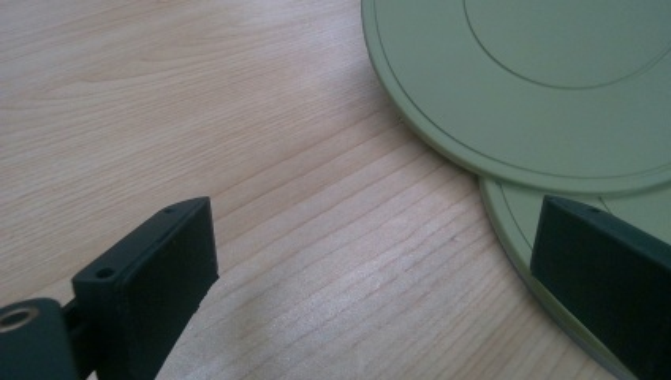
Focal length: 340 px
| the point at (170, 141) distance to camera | 15 centimetres |
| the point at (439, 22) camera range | 15 centimetres |
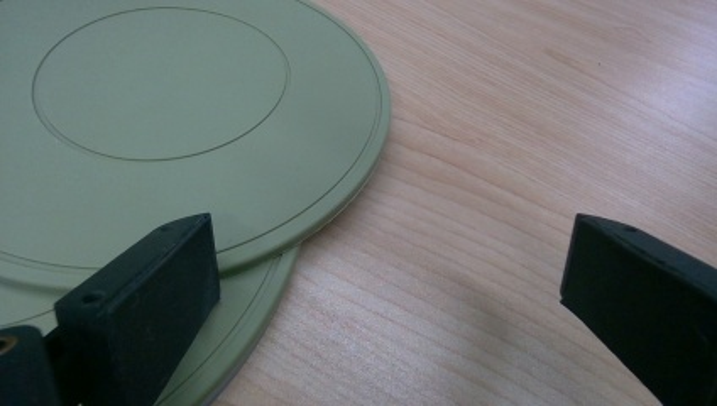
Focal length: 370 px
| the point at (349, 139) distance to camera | 11 centimetres |
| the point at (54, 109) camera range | 10 centimetres |
